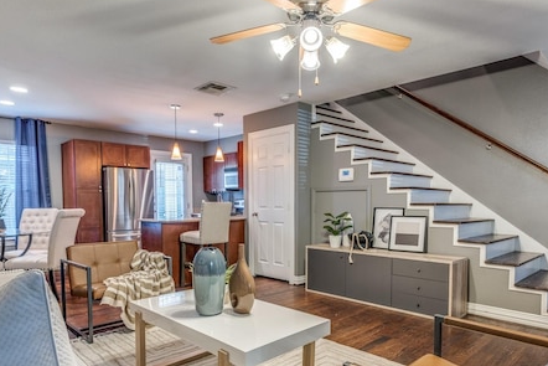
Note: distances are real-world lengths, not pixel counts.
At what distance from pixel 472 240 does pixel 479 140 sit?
1.25 metres

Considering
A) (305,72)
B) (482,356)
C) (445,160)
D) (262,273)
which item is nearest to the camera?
(482,356)

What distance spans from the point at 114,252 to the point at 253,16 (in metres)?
2.41

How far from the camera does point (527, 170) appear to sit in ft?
12.3

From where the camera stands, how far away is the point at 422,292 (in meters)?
3.38

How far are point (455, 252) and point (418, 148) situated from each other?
63.3 inches

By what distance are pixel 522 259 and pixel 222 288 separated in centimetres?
298

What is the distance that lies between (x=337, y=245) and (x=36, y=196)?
4.60 m

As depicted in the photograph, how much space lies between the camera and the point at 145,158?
6.60 meters

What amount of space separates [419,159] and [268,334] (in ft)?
11.7

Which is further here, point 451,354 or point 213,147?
point 213,147

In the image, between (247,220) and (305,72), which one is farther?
(247,220)

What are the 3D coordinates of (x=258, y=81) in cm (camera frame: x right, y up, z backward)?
(-15, 105, -386)

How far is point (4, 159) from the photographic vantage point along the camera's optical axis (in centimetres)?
562

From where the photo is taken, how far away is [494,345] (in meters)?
2.67

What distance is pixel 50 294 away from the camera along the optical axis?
80cm

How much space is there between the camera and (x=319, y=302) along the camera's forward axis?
3.91 meters

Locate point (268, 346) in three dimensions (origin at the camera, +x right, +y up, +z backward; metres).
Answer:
(-0.02, -0.76, -1.68)

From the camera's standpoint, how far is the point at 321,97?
15.3 ft

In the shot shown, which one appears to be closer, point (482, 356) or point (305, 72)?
point (482, 356)

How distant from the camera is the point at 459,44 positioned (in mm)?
2877

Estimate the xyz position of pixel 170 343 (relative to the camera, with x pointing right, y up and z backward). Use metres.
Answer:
(-0.79, -1.23, -2.83)

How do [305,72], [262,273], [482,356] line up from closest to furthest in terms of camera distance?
[482,356] → [305,72] → [262,273]
